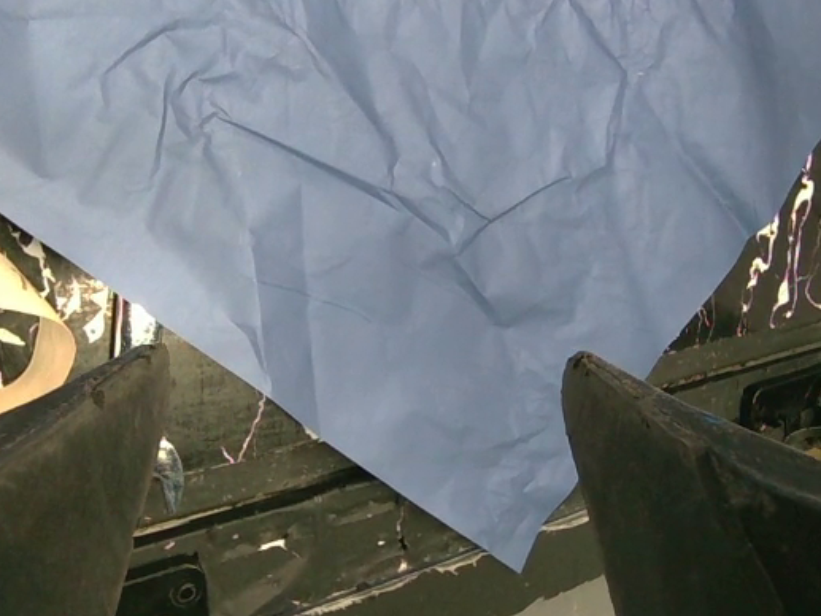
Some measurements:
How far back from the lens is the paper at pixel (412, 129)? Roughly is fine.
Answer:
33 cm
Relative to my gripper, is the paper on the left or the right?
Answer:
right
